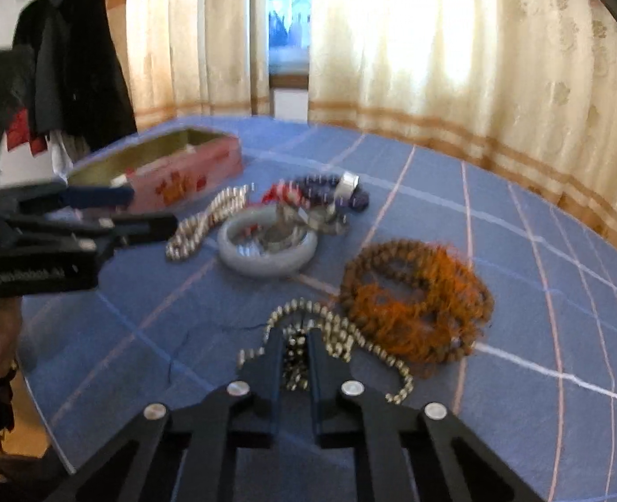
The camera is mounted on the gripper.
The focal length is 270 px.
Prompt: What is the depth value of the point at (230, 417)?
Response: ~6.1 cm

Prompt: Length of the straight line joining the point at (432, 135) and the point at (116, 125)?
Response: ~120.6 cm

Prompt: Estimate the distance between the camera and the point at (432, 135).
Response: ~71.6 cm

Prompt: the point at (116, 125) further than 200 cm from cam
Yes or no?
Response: No

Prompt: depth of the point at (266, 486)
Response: ~7.9 cm

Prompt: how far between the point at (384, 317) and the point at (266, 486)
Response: ~10.5 cm

